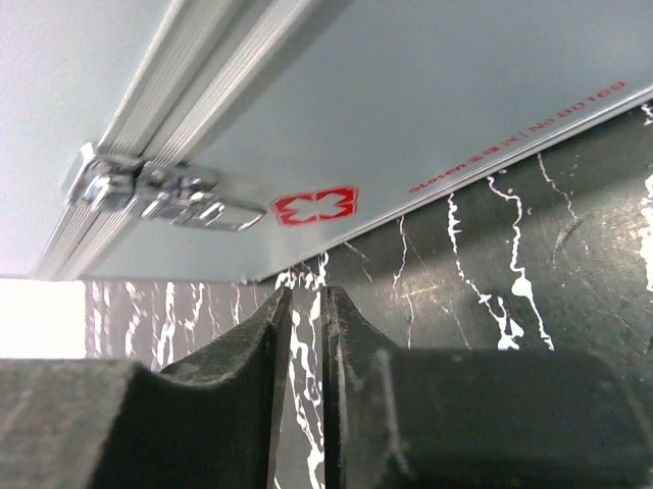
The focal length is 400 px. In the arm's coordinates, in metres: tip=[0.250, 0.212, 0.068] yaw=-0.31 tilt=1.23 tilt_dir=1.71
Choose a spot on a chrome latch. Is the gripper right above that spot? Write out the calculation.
Chrome latch: pixel (178, 194)
Going straight down, the gripper lands at: (401, 294)
Offset right in the image ~ 0.006 m, after correcting for the viewing angle (in raw pixels, the point is left of the landing spot)
Offset up in the image ~ 0.028 m
Image right, in the arm's axes = (cos(yaw), sin(yaw)) = (cos(-0.31), sin(-0.31)) = (0.952, -0.305)
Image up, in the arm's axes = (-sin(yaw), cos(yaw)) = (0.305, 0.952)
Move = offset right * image right + offset up * image up = 0.006 * (0.952, -0.305) + 0.028 * (0.305, 0.952) = (0.014, 0.025) m
New position = tip + move = (0.250, 0.212) + (0.014, 0.025) = (0.264, 0.237) m
Length of the move = sqrt(0.014**2 + 0.025**2) = 0.029 m
Lined up (within 0.02 m)? 0.029 >= 0.02, so no
